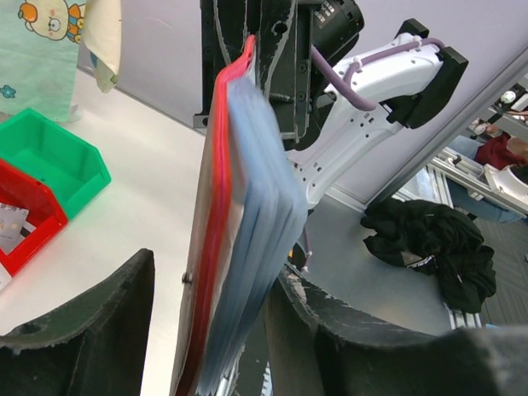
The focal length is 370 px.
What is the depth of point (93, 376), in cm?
7.5
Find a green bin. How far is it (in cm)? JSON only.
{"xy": [27, 141], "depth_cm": 64.9}
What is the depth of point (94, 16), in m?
0.55
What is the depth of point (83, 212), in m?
0.63
